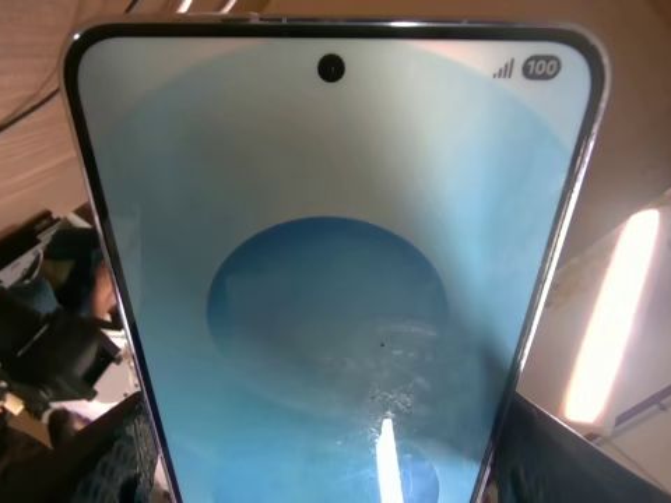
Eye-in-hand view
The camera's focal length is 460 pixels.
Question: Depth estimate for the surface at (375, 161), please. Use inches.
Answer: approximately 2.7 inches

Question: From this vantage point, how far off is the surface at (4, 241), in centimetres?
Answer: approximately 48.1 centimetres

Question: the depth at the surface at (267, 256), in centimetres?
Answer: approximately 7.4 centimetres

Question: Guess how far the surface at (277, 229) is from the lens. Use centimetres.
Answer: approximately 7.2 centimetres

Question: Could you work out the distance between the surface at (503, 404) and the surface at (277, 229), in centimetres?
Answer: approximately 5.3 centimetres

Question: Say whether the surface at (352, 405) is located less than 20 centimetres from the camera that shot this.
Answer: yes

